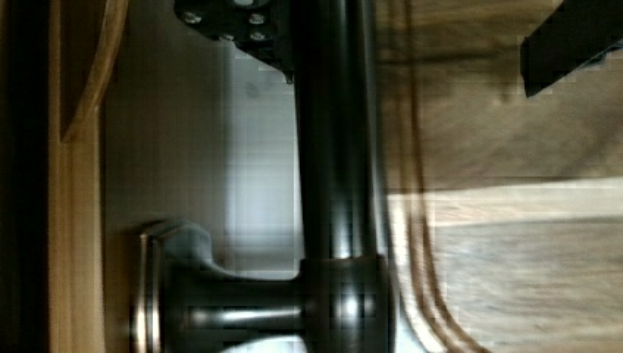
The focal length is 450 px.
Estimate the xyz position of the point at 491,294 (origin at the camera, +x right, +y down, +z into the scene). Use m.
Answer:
(0.071, 0.050, 0.186)

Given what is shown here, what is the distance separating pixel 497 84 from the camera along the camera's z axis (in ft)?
0.63

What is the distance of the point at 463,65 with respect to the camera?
0.639 ft

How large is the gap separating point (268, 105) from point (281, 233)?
2.28 inches

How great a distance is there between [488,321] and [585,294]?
0.04 meters

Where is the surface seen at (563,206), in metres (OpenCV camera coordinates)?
(0.100, 0.014, 0.186)

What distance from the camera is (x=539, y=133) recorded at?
0.19 meters

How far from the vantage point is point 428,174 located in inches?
7.58

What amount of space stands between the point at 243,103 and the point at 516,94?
0.389ft

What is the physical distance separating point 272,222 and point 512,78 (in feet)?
0.39

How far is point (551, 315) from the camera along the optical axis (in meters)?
0.18

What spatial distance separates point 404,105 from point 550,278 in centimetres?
9.3

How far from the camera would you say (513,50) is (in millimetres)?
193

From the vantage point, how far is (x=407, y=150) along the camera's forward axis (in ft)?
0.64

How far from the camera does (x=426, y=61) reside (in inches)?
7.74

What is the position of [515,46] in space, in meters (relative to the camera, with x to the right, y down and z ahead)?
(0.084, -0.053, 0.193)

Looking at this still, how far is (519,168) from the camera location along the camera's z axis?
0.621 ft

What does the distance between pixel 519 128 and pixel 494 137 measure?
11 mm
